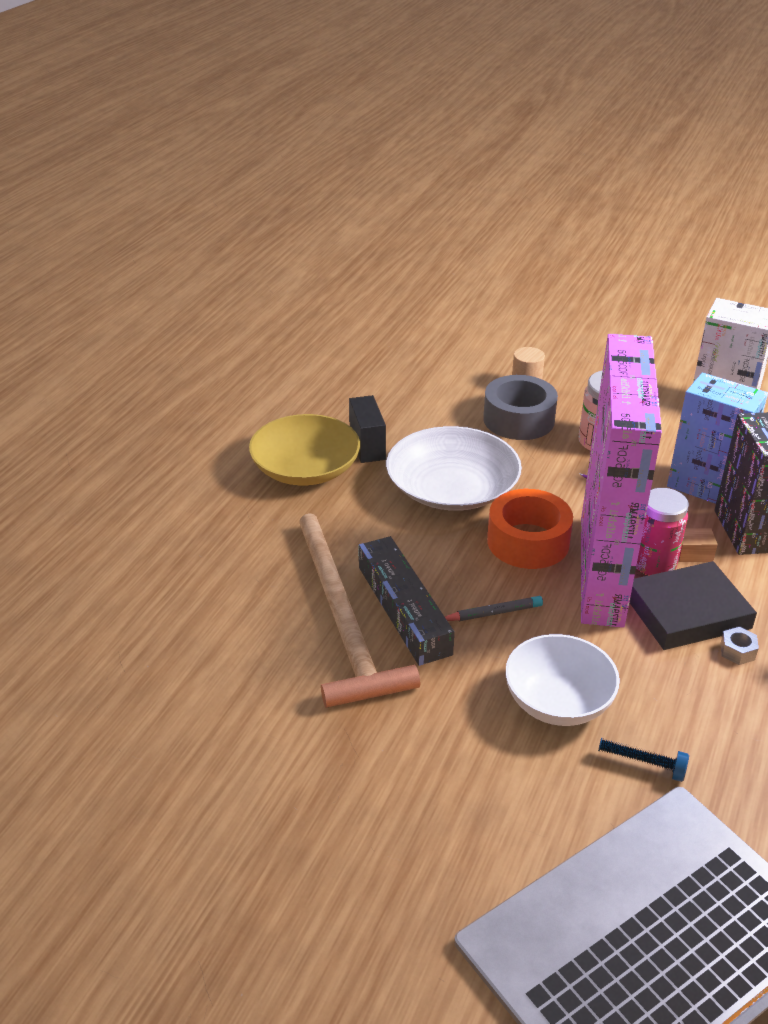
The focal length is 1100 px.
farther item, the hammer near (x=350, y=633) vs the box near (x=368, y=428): box
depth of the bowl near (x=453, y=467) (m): 1.60
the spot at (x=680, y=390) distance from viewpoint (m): 1.78
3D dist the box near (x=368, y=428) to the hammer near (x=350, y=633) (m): 0.38
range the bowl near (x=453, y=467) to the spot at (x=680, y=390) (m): 0.43
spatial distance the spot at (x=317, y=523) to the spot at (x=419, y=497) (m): 0.14
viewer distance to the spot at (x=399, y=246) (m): 2.20
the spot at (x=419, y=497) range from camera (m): 1.48
